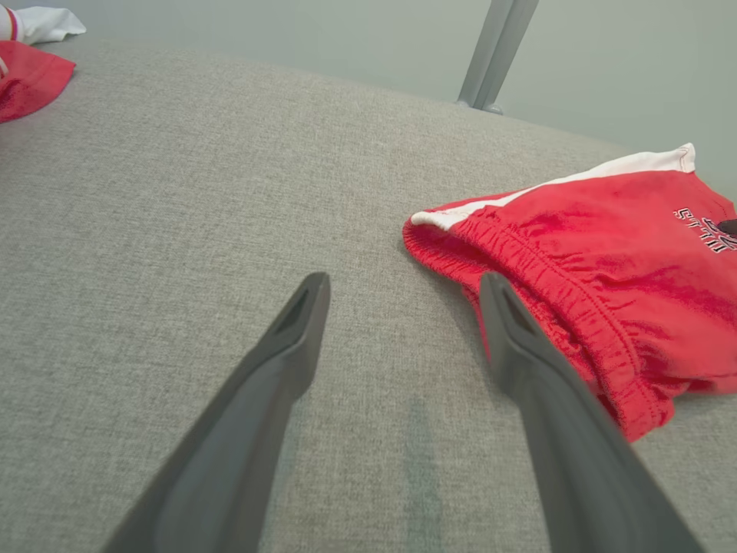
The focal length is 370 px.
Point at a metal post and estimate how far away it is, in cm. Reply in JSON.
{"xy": [497, 53], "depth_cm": 60.8}
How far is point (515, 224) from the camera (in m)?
0.18
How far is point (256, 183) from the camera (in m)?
0.21
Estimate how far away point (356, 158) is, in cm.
24.3
